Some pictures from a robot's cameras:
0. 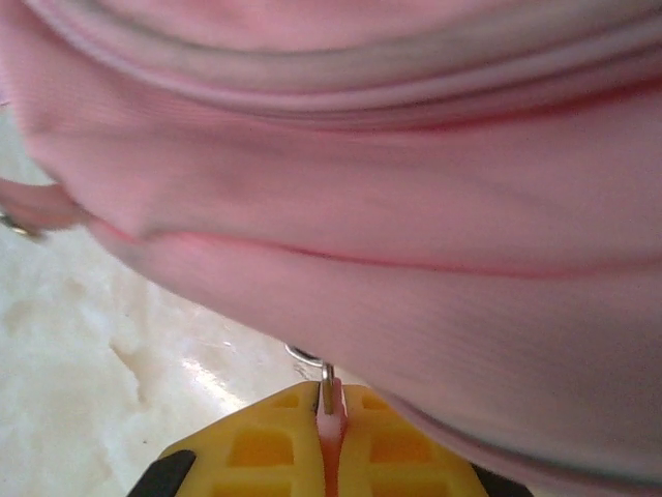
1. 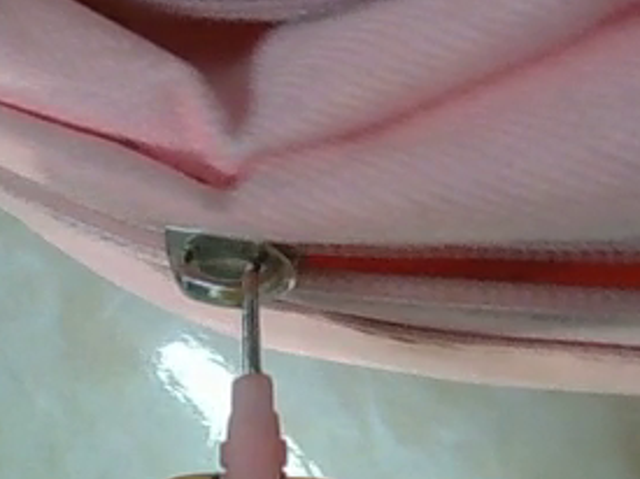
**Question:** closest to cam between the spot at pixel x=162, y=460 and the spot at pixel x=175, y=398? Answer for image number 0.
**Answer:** spot at pixel x=162, y=460

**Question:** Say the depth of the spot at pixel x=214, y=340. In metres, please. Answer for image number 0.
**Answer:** 0.134

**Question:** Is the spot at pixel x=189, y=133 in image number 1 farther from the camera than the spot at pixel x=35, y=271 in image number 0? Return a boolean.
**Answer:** false

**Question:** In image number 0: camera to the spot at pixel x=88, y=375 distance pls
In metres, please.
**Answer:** 0.145

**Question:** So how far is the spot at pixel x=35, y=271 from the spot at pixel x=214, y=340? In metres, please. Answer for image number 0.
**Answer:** 0.088

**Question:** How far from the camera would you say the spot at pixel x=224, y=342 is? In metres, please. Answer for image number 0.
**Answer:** 0.133

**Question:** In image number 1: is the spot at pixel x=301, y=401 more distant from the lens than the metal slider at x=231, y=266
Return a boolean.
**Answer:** true

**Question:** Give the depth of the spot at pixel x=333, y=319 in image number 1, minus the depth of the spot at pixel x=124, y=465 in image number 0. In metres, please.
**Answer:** -0.020

